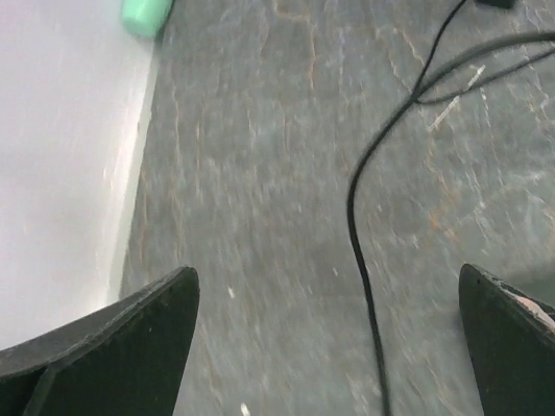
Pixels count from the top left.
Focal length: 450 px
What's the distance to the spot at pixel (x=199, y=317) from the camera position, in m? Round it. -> 0.41
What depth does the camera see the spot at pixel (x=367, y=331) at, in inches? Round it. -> 13
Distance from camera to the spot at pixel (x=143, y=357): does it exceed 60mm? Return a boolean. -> true
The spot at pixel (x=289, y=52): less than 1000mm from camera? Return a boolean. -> true
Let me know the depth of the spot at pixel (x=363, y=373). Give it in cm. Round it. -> 34
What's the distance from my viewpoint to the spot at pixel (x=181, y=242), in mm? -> 439
